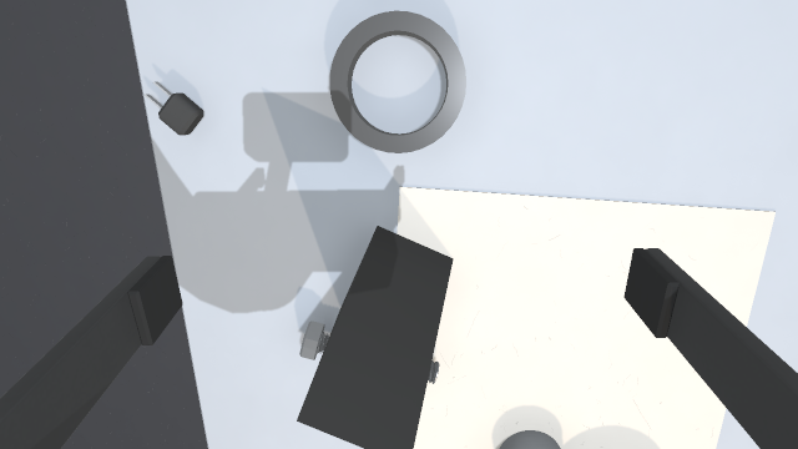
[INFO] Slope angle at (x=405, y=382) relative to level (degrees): 62 degrees
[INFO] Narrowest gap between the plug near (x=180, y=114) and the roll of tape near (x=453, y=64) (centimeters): 10.9 centimeters
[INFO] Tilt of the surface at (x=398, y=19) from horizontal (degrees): 0 degrees
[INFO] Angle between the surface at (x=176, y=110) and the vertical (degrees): 89 degrees
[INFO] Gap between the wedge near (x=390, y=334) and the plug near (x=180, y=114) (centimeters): 16.8 centimeters
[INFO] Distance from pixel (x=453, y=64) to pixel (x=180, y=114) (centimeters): 21.6 centimeters
